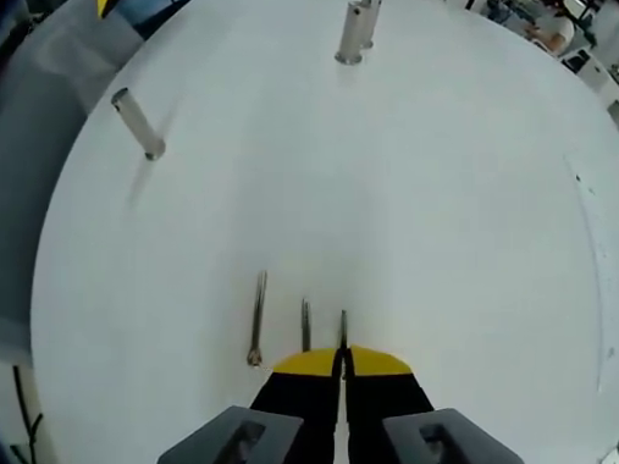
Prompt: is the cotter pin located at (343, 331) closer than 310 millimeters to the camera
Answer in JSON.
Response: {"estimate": true}

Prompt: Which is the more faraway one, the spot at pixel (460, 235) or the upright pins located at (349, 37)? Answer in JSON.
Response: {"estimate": "upright pins located at (349, 37)"}

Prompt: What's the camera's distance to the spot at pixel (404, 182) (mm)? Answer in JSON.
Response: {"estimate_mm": 167}

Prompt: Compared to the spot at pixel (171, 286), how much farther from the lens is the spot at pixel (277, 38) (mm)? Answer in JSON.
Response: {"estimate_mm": 88}

